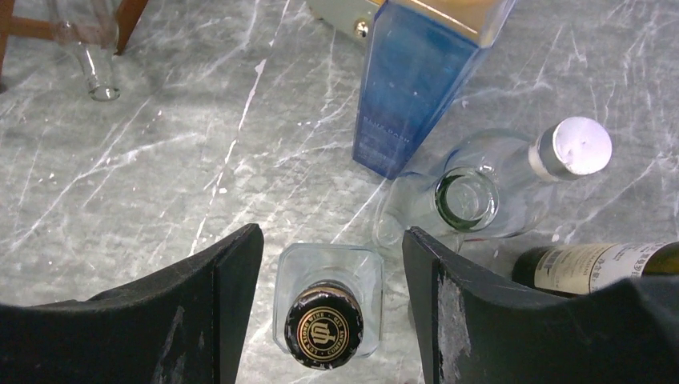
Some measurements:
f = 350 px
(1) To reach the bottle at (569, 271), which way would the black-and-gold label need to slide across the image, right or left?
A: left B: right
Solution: B
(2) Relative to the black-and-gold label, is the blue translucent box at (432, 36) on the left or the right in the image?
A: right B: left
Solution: A
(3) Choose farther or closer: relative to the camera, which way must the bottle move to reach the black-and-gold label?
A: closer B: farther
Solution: A
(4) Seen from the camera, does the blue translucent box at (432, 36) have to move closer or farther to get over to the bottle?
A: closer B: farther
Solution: B
